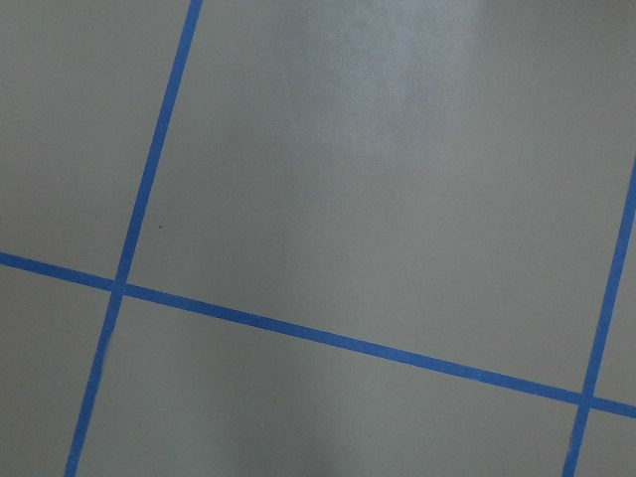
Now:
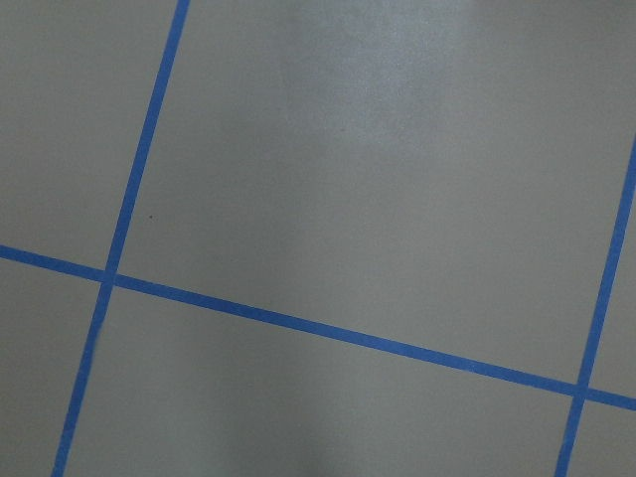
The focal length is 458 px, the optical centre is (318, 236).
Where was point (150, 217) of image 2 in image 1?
[159, 227]
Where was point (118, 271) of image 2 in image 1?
[128, 281]
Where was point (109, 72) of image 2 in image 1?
[119, 84]
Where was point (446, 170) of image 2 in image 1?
[451, 180]
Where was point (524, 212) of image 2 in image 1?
[528, 221]
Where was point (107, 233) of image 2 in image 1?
[117, 242]
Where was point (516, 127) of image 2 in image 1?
[520, 138]
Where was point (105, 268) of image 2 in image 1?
[115, 278]
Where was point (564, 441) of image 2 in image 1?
[570, 450]
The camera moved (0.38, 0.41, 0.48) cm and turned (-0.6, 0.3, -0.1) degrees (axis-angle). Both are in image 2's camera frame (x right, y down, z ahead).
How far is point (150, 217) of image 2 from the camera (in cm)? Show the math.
Match in image 1: (159, 227)
Lens distortion: small
Corrected for the turn = (159, 227) rotated by (0.6, -0.3, 0.1) degrees = (156, 222)
Shift in x = 156 - 150 = 6 px, too small to triangulate
Estimated depth ≈ 38.2 cm
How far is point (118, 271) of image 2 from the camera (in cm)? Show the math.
Match in image 1: (128, 281)
Lens distortion: small
Corrected for the turn = (128, 281) rotated by (0.6, -0.3, 0.1) degrees = (125, 276)
Shift in x = 125 - 118 = 7 px, too small to triangulate
Estimated depth ≈ 38.0 cm
